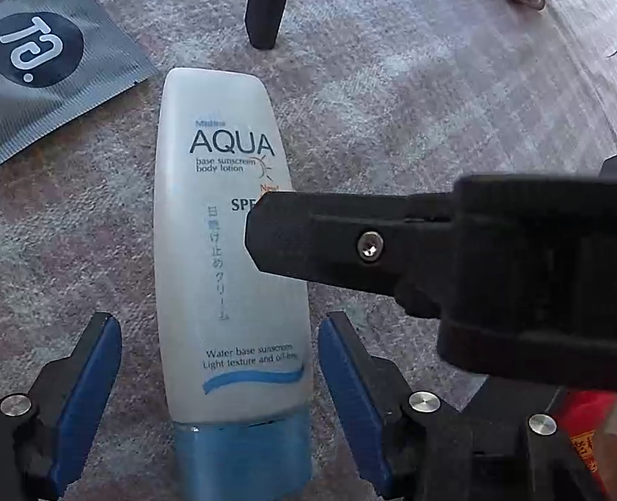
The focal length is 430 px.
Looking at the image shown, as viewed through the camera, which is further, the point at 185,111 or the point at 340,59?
the point at 340,59

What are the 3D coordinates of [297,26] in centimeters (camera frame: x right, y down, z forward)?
(-0.1, -9.5, 16.4)

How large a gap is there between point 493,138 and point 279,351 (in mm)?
175

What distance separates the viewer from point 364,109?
173 mm

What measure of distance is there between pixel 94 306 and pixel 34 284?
2.0cm

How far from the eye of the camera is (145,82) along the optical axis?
130 mm

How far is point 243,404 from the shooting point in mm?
107

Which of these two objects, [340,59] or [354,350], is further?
[340,59]

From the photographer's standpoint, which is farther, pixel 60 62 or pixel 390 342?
pixel 390 342

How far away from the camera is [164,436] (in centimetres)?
11.8

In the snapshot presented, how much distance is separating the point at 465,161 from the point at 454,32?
0.284ft

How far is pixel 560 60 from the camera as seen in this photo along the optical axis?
0.297 m

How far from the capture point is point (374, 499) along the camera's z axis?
0.152 meters

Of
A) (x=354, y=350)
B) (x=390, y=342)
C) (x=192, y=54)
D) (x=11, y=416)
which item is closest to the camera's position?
(x=11, y=416)

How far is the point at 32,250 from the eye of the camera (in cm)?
10.7

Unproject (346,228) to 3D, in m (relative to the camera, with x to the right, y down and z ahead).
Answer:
(0.007, -0.004, 0.077)

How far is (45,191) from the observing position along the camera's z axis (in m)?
0.110

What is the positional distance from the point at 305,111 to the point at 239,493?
135 mm

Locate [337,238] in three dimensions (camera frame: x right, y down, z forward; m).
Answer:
(0.005, -0.002, 0.078)

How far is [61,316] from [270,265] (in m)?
0.068

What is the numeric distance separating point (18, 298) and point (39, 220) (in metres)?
0.025

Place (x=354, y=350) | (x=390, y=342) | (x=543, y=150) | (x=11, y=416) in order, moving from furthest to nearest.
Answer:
(x=543, y=150) > (x=390, y=342) > (x=354, y=350) > (x=11, y=416)

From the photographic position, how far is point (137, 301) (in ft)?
0.395
